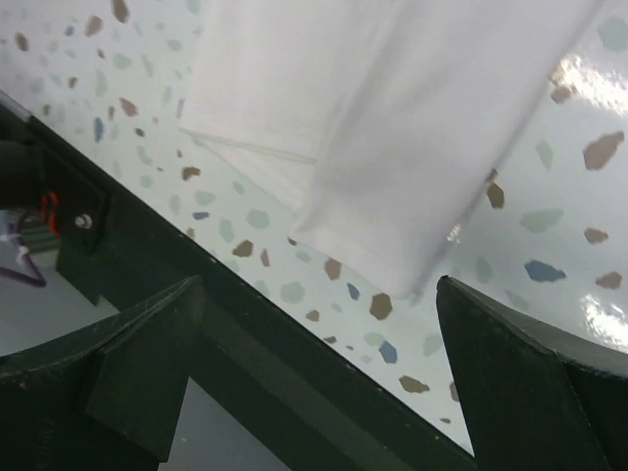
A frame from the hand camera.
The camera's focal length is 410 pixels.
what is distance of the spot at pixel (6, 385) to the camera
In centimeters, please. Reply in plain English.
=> The depth of the spot at pixel (6, 385) is 5.8 centimeters.
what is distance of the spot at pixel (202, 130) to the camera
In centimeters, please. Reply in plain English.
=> The depth of the spot at pixel (202, 130) is 30.1 centimeters.
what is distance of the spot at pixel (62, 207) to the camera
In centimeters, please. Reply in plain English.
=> The depth of the spot at pixel (62, 207) is 38.5 centimeters.
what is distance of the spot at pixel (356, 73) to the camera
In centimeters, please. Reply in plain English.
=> The depth of the spot at pixel (356, 73) is 23.9 centimeters.
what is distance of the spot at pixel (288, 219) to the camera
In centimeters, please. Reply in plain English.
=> The depth of the spot at pixel (288, 219) is 28.0 centimeters.
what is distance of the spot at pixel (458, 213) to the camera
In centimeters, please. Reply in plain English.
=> The depth of the spot at pixel (458, 213) is 22.7 centimeters.
